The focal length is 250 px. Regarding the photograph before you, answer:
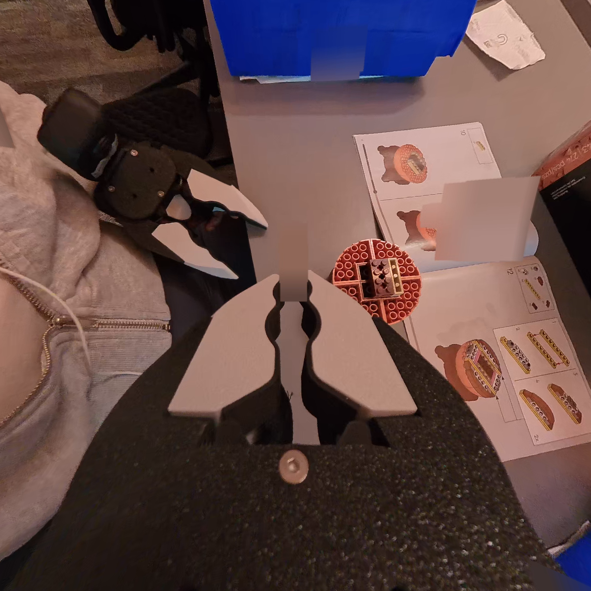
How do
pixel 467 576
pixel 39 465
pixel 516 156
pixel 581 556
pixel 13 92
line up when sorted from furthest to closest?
pixel 516 156, pixel 13 92, pixel 581 556, pixel 39 465, pixel 467 576

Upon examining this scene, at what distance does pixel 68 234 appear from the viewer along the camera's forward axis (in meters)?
0.21

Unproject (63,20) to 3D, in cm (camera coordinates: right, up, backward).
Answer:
(-118.3, 140.3, -126.5)

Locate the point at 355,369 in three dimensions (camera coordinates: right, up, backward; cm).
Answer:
(1.8, -2.2, -7.4)

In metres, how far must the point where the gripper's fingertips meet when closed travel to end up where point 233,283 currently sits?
0.19

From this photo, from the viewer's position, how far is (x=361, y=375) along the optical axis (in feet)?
0.24

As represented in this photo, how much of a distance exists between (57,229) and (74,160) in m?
0.07

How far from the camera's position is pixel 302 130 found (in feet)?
1.05

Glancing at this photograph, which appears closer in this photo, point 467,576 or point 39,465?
point 467,576

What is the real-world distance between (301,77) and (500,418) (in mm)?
475

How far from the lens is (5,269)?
0.541 ft

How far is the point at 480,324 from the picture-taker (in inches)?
10.65

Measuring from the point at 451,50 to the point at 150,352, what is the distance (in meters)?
0.50

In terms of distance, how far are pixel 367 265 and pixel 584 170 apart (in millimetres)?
273

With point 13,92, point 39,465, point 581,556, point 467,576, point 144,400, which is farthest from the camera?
point 13,92

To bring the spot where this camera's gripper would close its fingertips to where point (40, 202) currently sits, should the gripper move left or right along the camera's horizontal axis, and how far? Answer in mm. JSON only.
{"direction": "left", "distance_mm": 187}

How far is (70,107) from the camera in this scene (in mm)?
154

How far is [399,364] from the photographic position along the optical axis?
75mm

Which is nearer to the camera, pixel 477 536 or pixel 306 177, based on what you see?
pixel 477 536

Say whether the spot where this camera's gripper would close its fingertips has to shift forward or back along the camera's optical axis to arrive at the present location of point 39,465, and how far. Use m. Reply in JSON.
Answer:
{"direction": "forward", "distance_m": 0.028}

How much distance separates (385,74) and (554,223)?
28.9 cm

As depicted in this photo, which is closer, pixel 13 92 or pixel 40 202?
pixel 40 202

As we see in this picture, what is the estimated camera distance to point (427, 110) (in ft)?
1.11

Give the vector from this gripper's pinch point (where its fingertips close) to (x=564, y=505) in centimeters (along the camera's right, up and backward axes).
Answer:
(25.4, -20.7, -9.0)

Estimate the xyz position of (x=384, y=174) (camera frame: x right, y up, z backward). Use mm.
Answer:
(112, 152, -311)

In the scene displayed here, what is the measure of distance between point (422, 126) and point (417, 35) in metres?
0.09

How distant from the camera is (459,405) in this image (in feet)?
0.21
